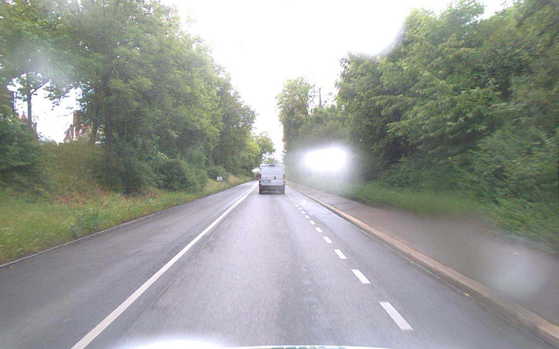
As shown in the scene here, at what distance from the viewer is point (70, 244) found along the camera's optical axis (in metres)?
11.7

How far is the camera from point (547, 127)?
1029 cm

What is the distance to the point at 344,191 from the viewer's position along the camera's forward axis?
85.5ft

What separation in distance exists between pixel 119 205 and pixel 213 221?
457 cm

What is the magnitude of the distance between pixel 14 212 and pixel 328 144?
23646 mm

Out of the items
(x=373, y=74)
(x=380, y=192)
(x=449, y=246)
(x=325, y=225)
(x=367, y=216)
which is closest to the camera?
(x=449, y=246)

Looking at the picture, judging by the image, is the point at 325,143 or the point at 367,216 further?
the point at 325,143

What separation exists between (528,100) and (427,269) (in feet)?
16.4

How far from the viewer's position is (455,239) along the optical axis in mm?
9466

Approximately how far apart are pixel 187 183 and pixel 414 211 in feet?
68.0

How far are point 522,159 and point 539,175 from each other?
0.81m

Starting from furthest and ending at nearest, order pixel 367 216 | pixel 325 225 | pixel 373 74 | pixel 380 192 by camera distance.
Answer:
pixel 373 74 → pixel 380 192 → pixel 367 216 → pixel 325 225

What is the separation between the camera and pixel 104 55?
19860mm

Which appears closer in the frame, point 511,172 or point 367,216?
point 511,172

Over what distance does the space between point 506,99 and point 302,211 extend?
28.4 feet

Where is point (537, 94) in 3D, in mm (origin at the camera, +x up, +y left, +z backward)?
(1574, -5391, -9982)

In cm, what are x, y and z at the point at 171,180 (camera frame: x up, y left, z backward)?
(-58, 747, -3130)

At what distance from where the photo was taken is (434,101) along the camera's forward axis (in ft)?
43.0

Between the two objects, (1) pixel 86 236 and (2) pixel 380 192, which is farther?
(2) pixel 380 192

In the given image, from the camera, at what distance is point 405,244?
9294 millimetres

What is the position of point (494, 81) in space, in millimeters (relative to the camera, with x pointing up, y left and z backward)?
(2365, -5789, -12935)

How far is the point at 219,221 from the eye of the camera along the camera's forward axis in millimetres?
14948

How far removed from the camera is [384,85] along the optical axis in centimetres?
1745
